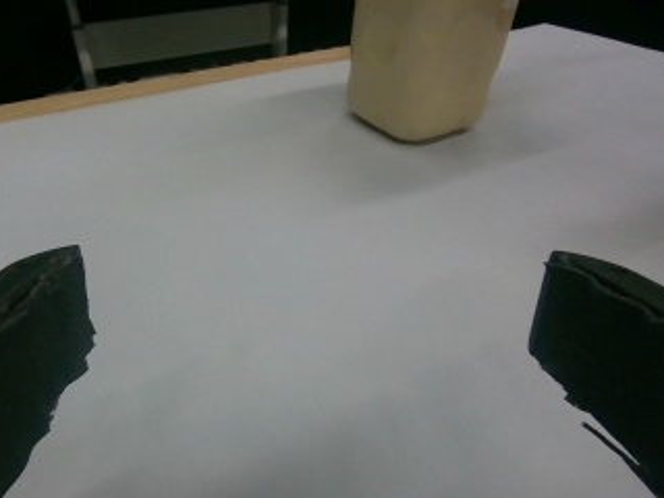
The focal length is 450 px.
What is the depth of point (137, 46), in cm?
160.2
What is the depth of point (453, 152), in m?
0.31
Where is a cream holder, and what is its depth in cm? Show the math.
Position in the image: (424, 67)
Opposite edges: (349, 71), (494, 71)
Apparent size = 494 − 349 = 145 px
Real size ≈ 9.8 cm
Distance = focal length × real size ÷ apparent size = 450 × 9.8 ÷ 145 = 30.4 cm
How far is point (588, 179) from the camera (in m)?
0.28
